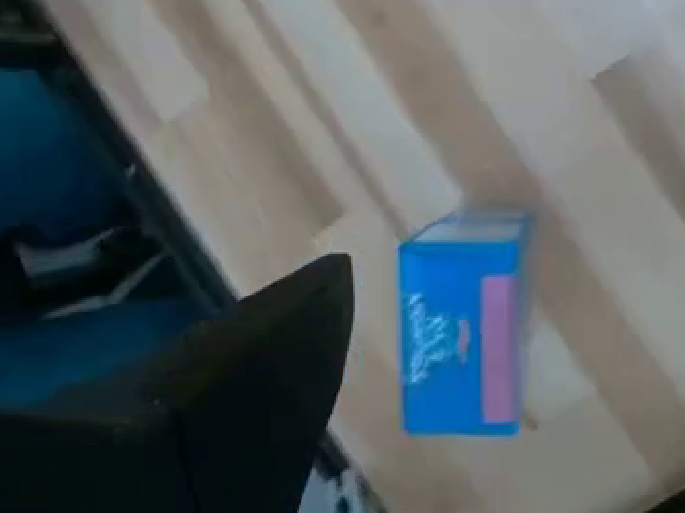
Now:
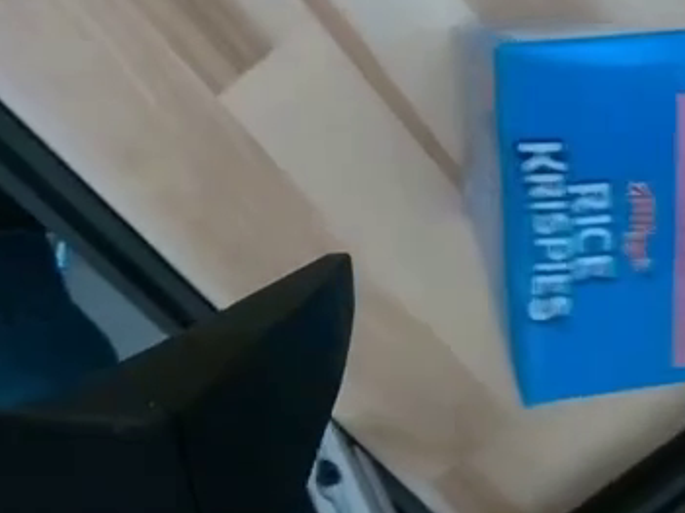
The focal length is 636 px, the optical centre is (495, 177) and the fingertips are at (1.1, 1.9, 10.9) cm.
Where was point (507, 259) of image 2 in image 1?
[400, 350]
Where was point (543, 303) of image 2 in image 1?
[416, 374]
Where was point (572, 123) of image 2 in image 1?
[431, 286]
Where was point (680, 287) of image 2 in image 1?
[485, 375]
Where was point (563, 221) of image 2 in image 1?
[424, 334]
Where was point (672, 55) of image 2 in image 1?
[479, 257]
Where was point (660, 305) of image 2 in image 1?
[474, 383]
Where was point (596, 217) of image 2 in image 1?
[438, 334]
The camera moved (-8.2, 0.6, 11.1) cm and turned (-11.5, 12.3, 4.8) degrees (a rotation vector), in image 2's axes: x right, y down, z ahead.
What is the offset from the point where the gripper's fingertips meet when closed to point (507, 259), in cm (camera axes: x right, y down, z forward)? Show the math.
Match in image 1: (400, 350)
Lens distortion: small
Without the rotation = (400, 350) rotated by (11.5, -12.3, -4.8) degrees = (270, 237)
Parallax in x = 270 - 507 = -237 px
Pixels from centre = 270 - 495 = -225 px
Depth = (focal length * move right - pixels from centre * move ahead) / parallax = (636 * (-8.2) - (-225) * 11.1) / (-237) = (-5215.2 - (-2497.5)) / (-237) = -2717.7 / (-237) = 11.5 cm
Right of the camera = (x - centre x) * depth / focal length = (507 - 495) * 11.5 / 636 = 0.2 cm
Down from the camera = (y - centre y) * depth / focal length = (259 - 177) * 11.5 / 636 = 1.5 cm
From the fingertips = (right, down, depth) - fingertips = (0.2, 1.5, 11.5) - (1.1, 1.9, 10.9) = (-0.9, -0.4, 0.6) cm
If I closed now, would that point be between the fingertips? maybe
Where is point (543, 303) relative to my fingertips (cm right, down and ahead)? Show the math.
Match in image 1: (416, 374)
Lens distortion: small
Without the rotation = (416, 374) rotated by (11.5, -12.3, -4.8) degrees = (290, 258)
Parallax in x = 290 - 543 = -253 px
Pixels from centre = 290 - 495 = -205 px
Depth = (focal length * move right - pixels from centre * move ahead) / parallax = (636 * (-8.2) - (-205) * 11.1) / (-253) = (-5215.2 - (-2275.5)) / (-253) = -2939.7 / (-253) = 11.6 cm
Right of the camera = (x - centre x) * depth / focal length = (543 - 495) * 11.6 / 636 = 0.9 cm
Down from the camera = (y - centre y) * depth / focal length = (303 - 177) * 11.6 / 636 = 2.3 cm
From the fingertips = (right, down, depth) - fingertips = (0.9, 2.3, 11.6) - (1.1, 1.9, 10.9) = (-0.2, 0.4, 0.7) cm
If I closed now, would that point be between the fingertips? yes
